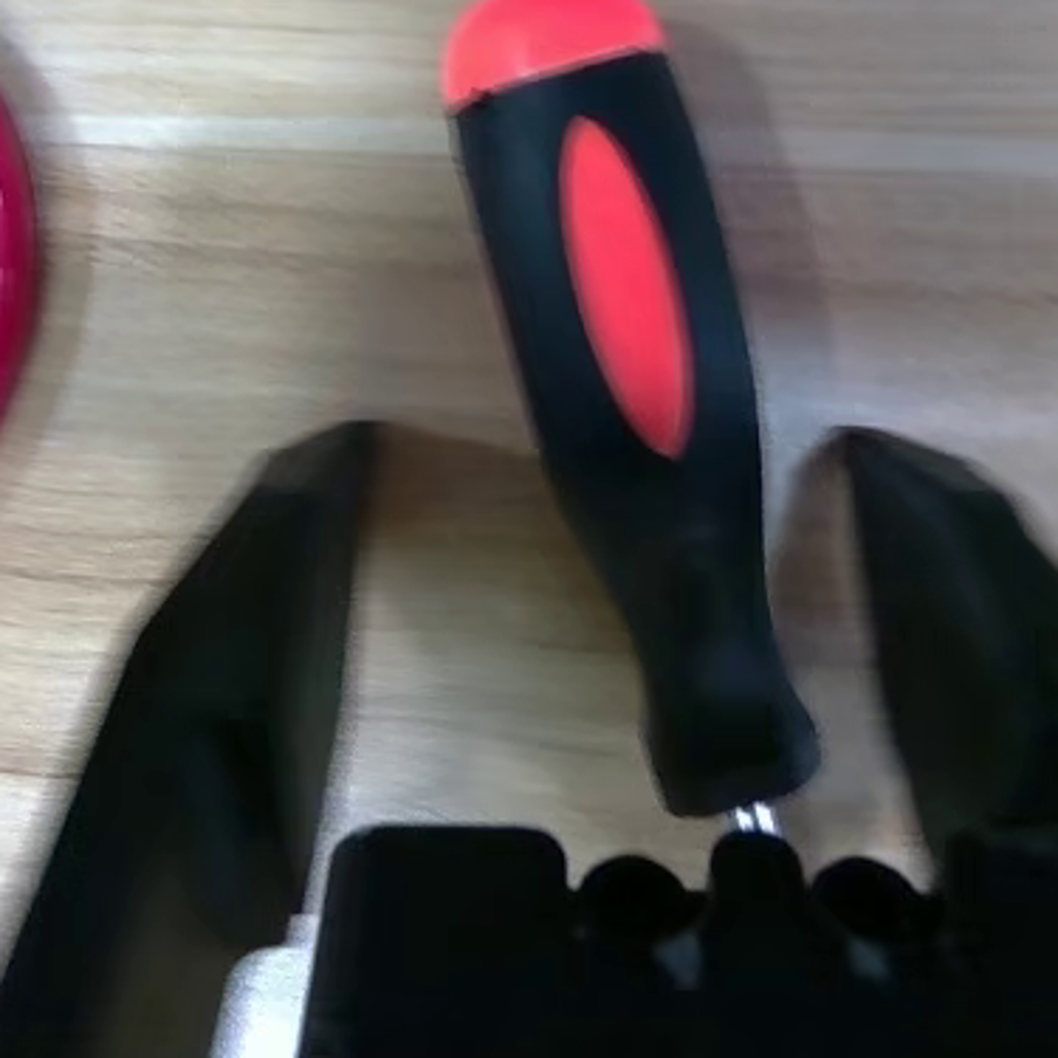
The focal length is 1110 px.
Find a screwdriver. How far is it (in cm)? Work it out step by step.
Position in the image: (585, 179)
Edges: (537, 436), (752, 377)
Size in the image = √((752 - 537)² + (436 - 377)²) = 223 px
Physical size ≈ 2.2 cm
Depth = focal length · physical size / size in the image = 1110 · 2.2 / 223 = 11.0 cm
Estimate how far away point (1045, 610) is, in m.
0.08
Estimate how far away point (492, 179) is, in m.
0.11
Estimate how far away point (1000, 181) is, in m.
0.12
